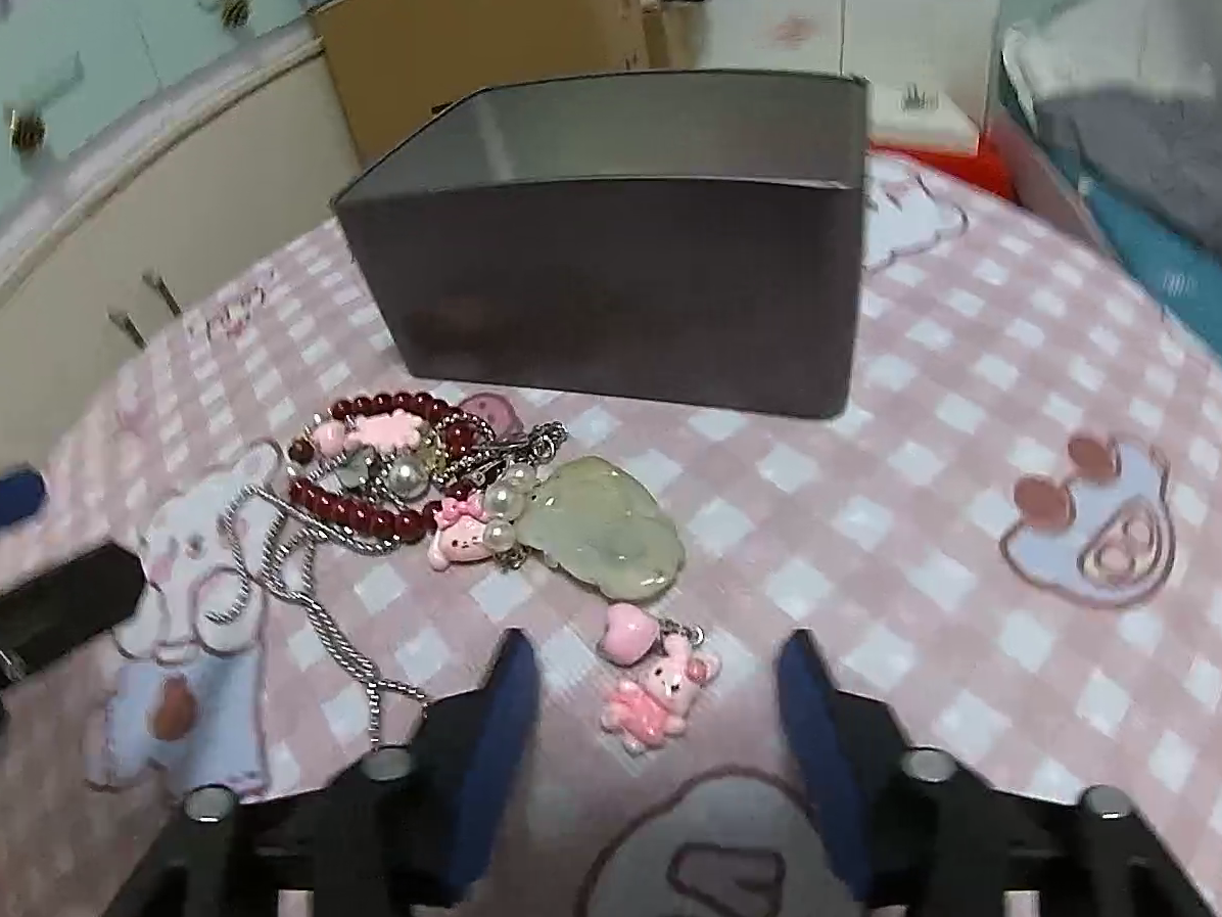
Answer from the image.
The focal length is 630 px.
- Is the breadth of the pale jade pendant at (592, 520) smaller than 0.01 meters?
= No.
- Camera distance of the tall cardboard box at (546, 8), in m?
= 0.656
